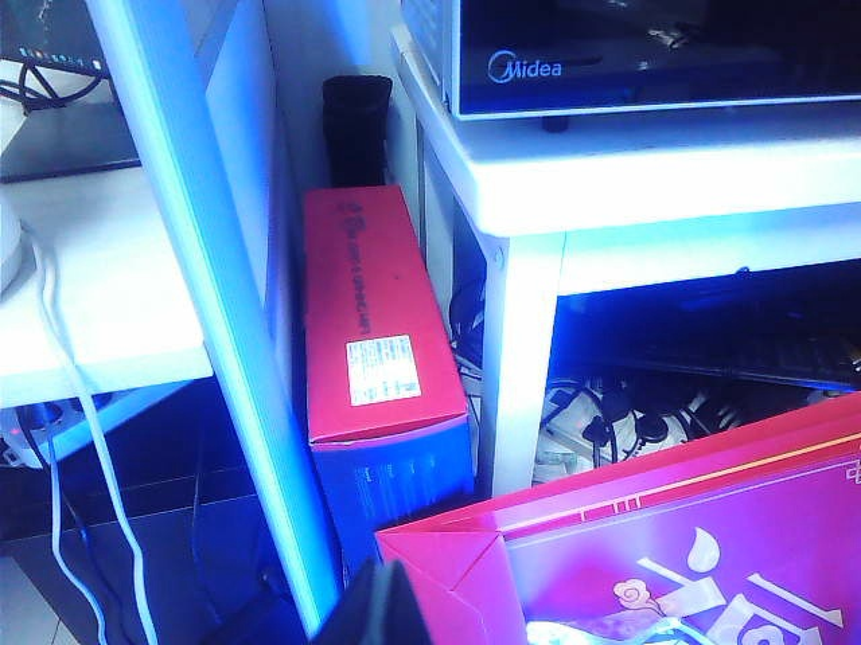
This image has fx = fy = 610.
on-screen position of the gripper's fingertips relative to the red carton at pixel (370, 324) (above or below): below
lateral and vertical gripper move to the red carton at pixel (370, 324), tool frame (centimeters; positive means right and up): -5.1, -15.4
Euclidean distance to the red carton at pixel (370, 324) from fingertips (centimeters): 39.0
